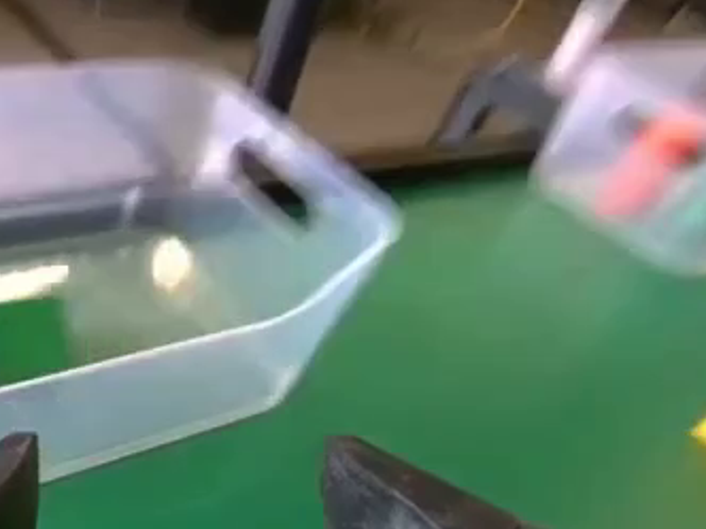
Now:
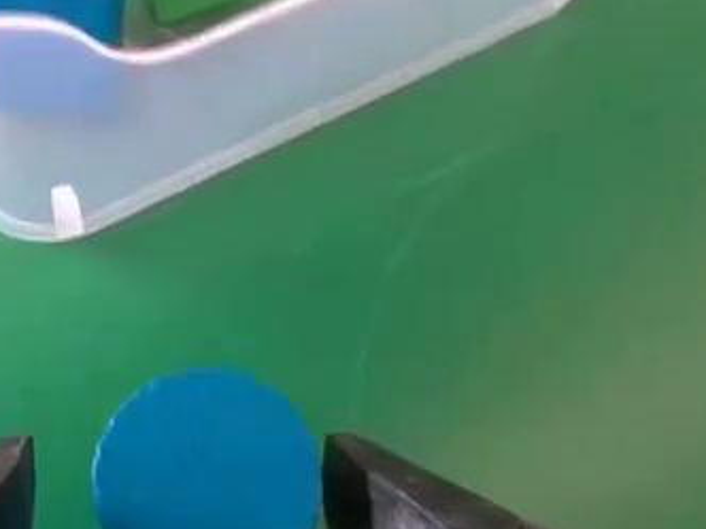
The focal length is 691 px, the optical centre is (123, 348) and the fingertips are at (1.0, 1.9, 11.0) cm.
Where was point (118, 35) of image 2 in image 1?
out of view
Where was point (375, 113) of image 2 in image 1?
[143, 461]
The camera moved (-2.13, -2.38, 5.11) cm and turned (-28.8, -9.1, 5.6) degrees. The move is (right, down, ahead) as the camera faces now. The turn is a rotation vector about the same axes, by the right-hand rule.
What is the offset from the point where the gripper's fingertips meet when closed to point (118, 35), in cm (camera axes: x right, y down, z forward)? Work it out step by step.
Same point in image 1: out of view, so can't triangulate
Estimated depth ≈ 16.4 cm
Right of the camera = (x − centre x) × depth / focal length = (118 − 123) × 16.4 / 691 = -0.1 cm
Down from the camera = (y − centre y) × depth / focal length = (35 − 348) × 16.4 / 691 = -7.4 cm
Offset = (right, down, depth) − fingertips = (-0.1, -7.4, 16.4) − (1.0, 1.9, 11.0) = (-1.1, -9.3, 5.4) cm
Between the fingers? no
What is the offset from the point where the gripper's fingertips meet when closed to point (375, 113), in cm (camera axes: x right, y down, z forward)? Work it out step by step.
Same point in image 1: (143, 461)
Lens distortion: small
Without the rotation = (143, 461) rotated by (28.8, 9.1, -5.6) degrees = (254, 93)
Shift in x = 254 − 375 = -121 px
Pixels from centre = 254 − 123 = 131 px
Depth = (focal length × move right − pixels from centre × move ahead) / shift = (691 × (-2.13) − 131 × 5.11) / (-121) = (-1471.83 − 669.41) / (-121) = -2141.24 / (-121) = 17.7 cm
Right of the camera = (x − centre x) × depth / focal length = (375 − 123) × 17.7 / 691 = 6.5 cm
Down from the camera = (y − centre y) × depth / focal length = (113 − 348) × 17.7 / 691 = -6.0 cm
Offset = (right, down, depth) − fingertips = (6.5, -6.0, 17.7) − (1.0, 1.9, 11.0) = (5.5, -7.9, 6.7) cm
Between the fingers? no
